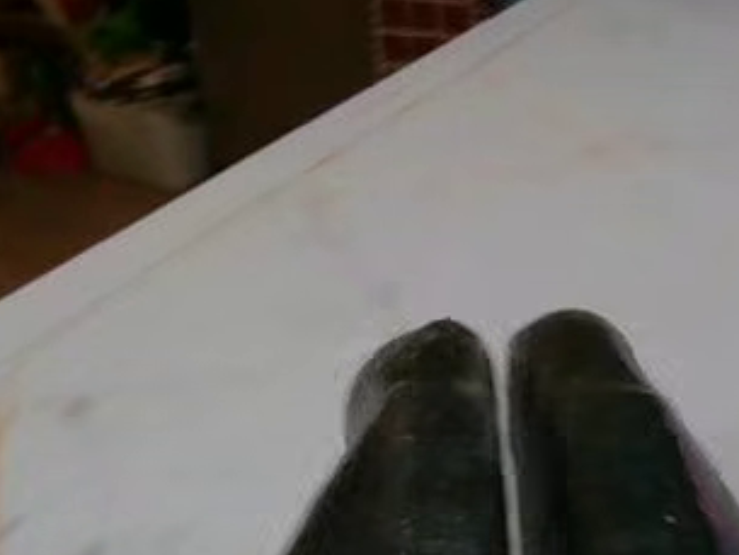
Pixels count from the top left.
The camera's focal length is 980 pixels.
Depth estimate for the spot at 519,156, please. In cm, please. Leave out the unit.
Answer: 38.5
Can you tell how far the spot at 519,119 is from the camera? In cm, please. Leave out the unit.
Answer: 41.9
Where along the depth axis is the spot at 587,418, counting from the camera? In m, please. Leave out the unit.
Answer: 0.074
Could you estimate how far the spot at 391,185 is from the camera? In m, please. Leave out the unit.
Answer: 0.366
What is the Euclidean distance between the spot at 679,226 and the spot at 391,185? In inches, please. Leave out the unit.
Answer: 4.2
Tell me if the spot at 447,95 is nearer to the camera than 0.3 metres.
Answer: no
